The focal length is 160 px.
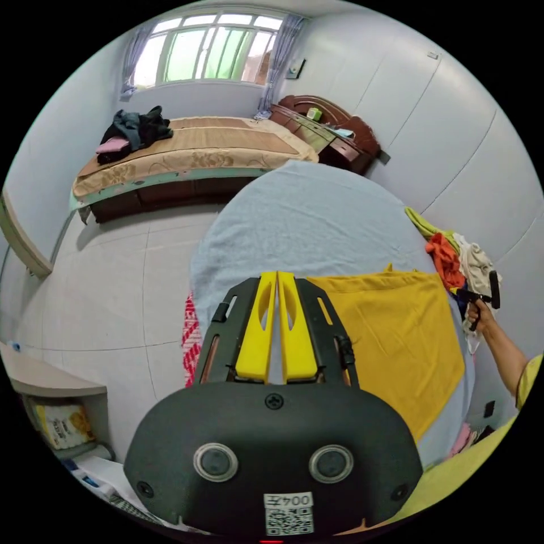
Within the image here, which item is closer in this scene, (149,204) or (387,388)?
(387,388)

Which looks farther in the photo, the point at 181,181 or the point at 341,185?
the point at 181,181

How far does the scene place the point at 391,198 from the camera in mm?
709

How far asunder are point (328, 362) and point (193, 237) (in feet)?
4.831

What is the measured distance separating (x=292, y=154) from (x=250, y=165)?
1.445 ft

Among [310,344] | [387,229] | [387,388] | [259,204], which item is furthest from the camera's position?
[387,229]

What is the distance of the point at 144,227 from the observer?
3.938 ft

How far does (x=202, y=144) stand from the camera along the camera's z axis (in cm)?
103.4

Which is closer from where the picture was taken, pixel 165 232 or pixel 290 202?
pixel 290 202

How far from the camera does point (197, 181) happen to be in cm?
123.6

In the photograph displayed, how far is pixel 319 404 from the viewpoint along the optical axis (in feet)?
0.147

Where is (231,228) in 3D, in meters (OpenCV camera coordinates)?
(-0.078, -0.090, 0.278)

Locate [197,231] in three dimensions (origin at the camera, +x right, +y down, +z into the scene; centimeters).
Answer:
(-69.4, -42.0, 131.8)

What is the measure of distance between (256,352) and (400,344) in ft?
1.142

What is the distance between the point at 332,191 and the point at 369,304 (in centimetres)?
38.2

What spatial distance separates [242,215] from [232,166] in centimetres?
124.0

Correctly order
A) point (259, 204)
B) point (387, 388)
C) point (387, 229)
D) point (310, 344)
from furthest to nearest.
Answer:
point (387, 229) → point (259, 204) → point (387, 388) → point (310, 344)

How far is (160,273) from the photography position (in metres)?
1.070

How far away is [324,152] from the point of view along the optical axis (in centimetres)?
130.5

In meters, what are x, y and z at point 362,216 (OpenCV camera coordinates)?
(0.278, -0.193, 0.441)

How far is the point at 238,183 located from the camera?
1407 millimetres

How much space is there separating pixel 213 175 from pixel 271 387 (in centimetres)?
155.9

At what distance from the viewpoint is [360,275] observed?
0.961 feet
